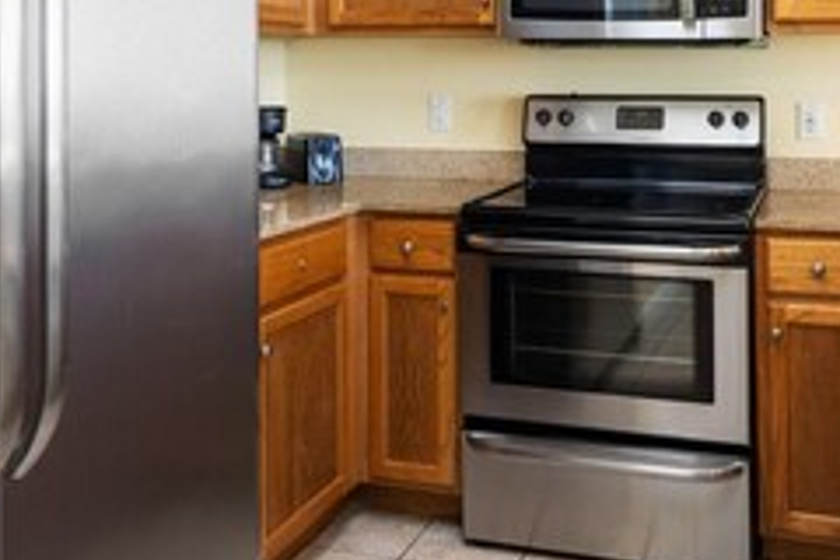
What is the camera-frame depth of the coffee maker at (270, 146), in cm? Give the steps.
Edges: (272, 104), (271, 189)
Real span across the line of sight ≈ 27.6 cm
Span in the image = √((272 - 271)² + (189 - 104)²) = 85 px
Focal length ≈ 960 px
Depth = focal length · real span / span in the image = 960 · 27.6 / 85 = 311.7 cm
